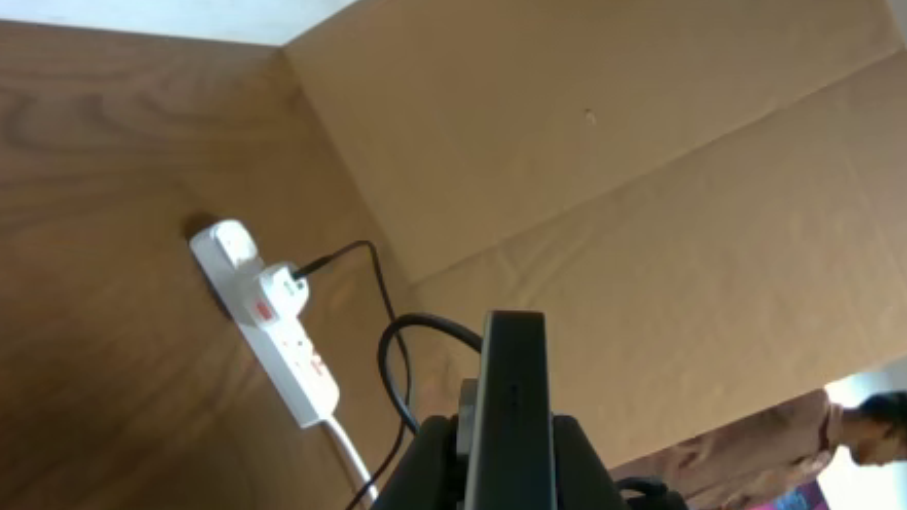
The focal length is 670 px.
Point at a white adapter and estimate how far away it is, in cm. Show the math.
Location: (262, 297)
Endpoints: (220, 222), (334, 405)
Span in pixels = √((334 − 220)² + (405 − 222)²) = 216 px
Physical span ≈ 20.5 cm
Distance = focal length × physical span / span in pixels = 670 × 20.5 / 216 = 63.6 cm
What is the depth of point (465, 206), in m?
0.996
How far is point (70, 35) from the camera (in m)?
0.574
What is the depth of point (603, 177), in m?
0.959
